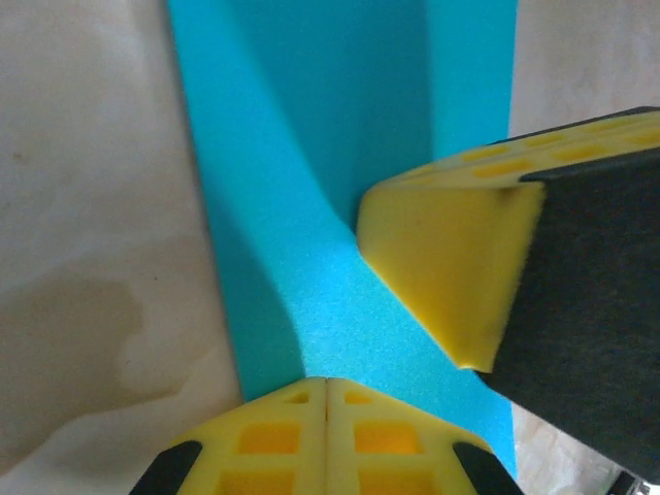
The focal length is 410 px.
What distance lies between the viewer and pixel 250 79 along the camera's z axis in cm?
6.9

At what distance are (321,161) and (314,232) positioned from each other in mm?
14

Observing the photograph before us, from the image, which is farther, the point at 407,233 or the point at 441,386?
the point at 441,386

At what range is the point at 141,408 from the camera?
2.77 inches

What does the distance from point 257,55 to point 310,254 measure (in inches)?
1.52

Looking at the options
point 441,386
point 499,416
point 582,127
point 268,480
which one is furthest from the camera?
point 499,416

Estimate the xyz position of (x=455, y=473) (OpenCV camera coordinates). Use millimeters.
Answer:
(19, 31, 57)

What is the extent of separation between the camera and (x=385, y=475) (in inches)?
2.35

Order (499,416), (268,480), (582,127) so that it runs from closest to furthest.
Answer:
(268,480) < (582,127) < (499,416)

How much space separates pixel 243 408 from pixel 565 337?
5.6cm

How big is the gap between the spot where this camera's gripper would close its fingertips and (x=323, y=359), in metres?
0.009

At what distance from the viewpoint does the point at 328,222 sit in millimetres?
86

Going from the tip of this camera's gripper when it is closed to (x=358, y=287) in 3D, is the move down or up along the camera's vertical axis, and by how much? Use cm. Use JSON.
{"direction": "up", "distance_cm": 2.6}

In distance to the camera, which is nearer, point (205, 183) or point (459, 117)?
point (205, 183)

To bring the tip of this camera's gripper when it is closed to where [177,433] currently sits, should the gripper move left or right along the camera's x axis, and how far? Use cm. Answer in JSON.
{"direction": "left", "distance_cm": 2.8}

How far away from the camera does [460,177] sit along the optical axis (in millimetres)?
72

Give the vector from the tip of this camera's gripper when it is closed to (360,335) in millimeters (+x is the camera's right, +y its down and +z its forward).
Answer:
(8, -13, 6)

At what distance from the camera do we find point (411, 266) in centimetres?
7.7

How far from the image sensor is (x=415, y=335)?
11.4 cm

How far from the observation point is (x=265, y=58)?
0.229 feet

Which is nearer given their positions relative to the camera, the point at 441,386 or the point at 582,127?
the point at 582,127

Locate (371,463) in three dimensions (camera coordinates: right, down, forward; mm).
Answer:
(7, 31, 60)

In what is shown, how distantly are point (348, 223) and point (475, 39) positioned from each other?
0.060 m

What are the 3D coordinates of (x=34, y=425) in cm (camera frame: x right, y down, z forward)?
(-4.4, 2.6, 6.1)

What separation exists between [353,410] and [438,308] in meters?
0.025

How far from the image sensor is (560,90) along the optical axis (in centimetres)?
13.8

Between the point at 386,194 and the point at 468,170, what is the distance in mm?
16
